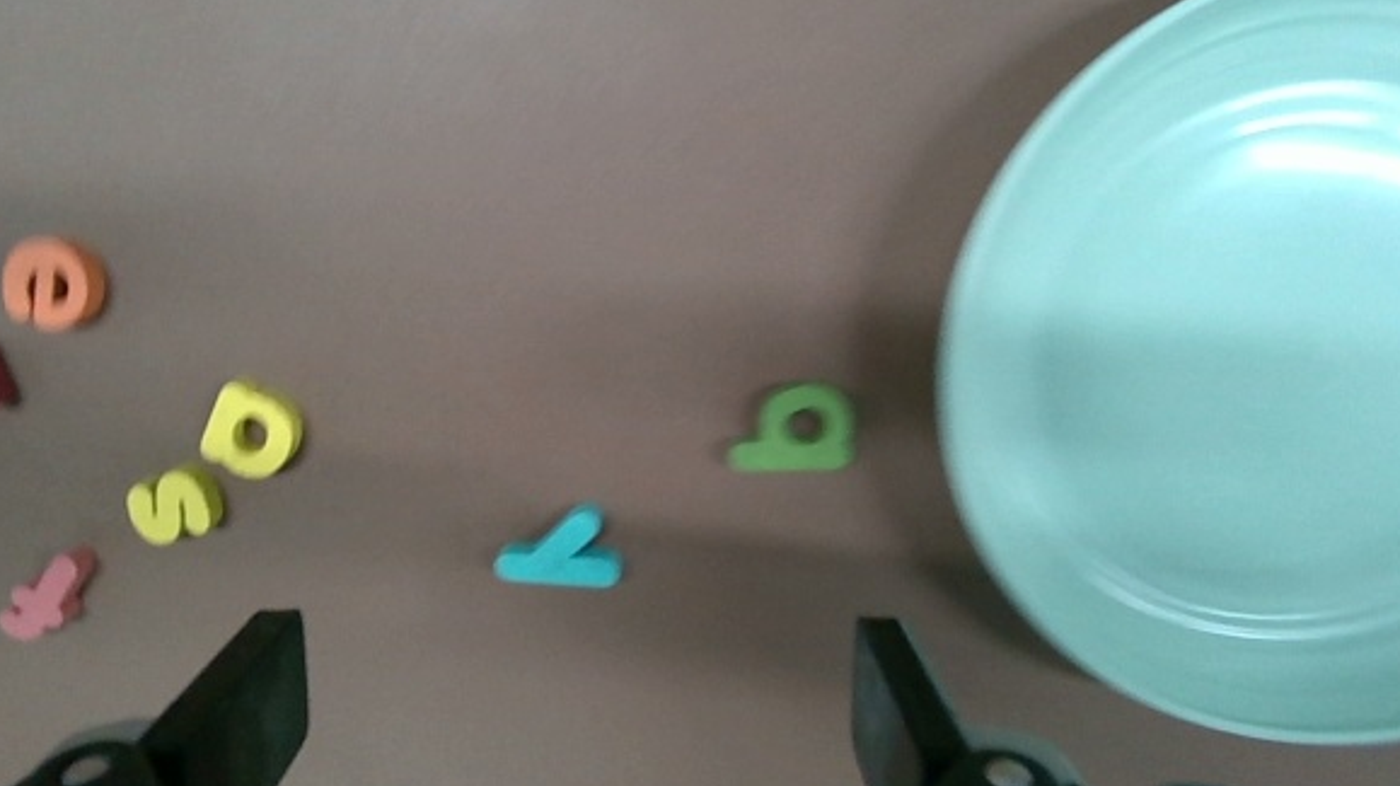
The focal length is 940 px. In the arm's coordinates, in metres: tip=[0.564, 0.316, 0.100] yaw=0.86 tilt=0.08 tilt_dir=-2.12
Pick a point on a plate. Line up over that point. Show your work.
Plate: pixel (1178, 349)
Going straight down, the gripper lands at: (637, 459)
Gap right in the image ≈ 0.146 m
Gap up in the image ≈ 0.032 m
Image right, in the arm's axes = (cos(yaw), sin(yaw)) = (cos(0.86), sin(0.86)) = (0.652, 0.758)
Image up, in the arm's axes = (-sin(yaw), cos(yaw)) = (-0.758, 0.652)
Move = gap right · image right + gap up · image up = 0.146 · (0.652, 0.758) + 0.032 · (-0.758, 0.652) = (0.071, 0.132) m
Target = tip + move = (0.564, 0.316) + (0.071, 0.132) = (0.635, 0.448) m
Length of the move = √(0.071² + 0.132²) = 0.150 m
Lined up already (within 0.02 m)? 0.150 ≥ 0.02, so no
